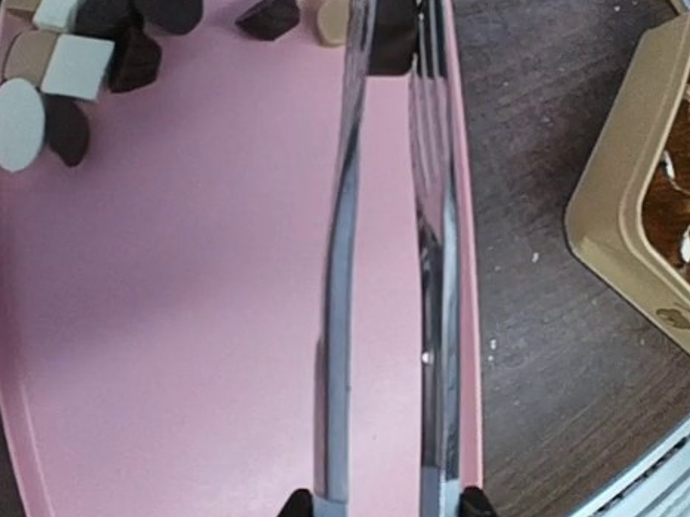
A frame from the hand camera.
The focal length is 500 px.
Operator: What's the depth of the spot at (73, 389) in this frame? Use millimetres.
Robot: 196
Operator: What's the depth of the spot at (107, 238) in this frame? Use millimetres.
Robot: 200
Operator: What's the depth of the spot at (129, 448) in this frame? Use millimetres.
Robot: 201
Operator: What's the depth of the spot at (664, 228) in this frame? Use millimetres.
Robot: 228
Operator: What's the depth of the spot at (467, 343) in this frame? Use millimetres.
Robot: 226
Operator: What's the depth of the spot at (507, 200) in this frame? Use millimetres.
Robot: 243
